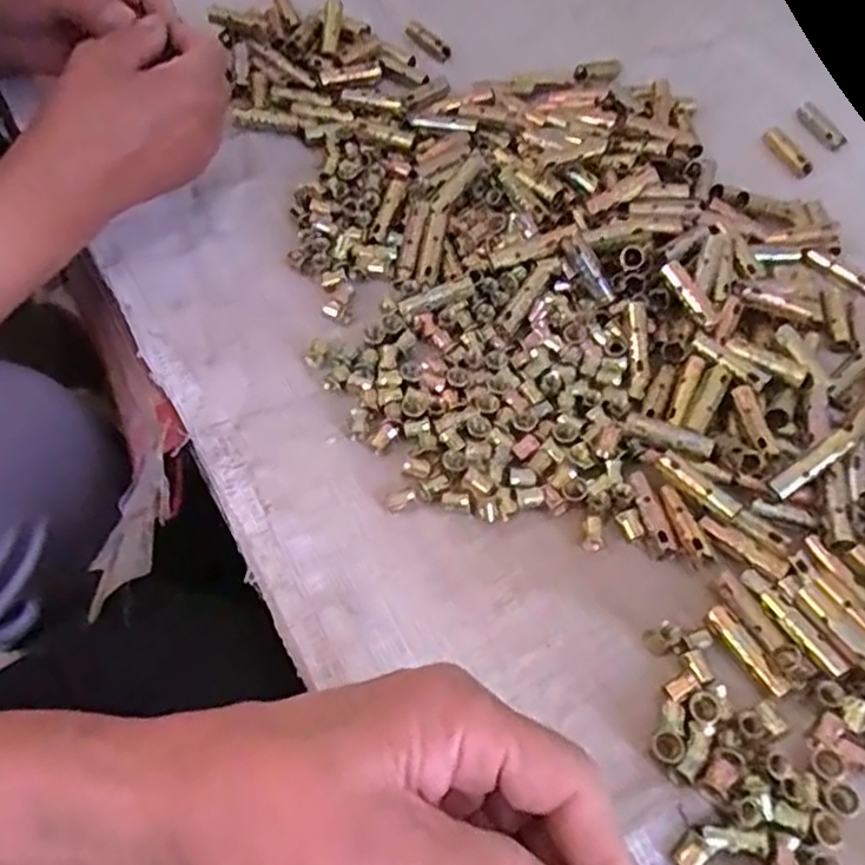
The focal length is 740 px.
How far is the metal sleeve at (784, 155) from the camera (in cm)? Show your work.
Edge pixels: (766, 130), (809, 174)
Real size ≈ 4.0 cm
Size in the image = √((809 − 766)² + (174 − 130)²) = 62 px
Depth = focal length × real size ÷ size in the image = 740 × 4.0 ÷ 62 = 47.7 cm
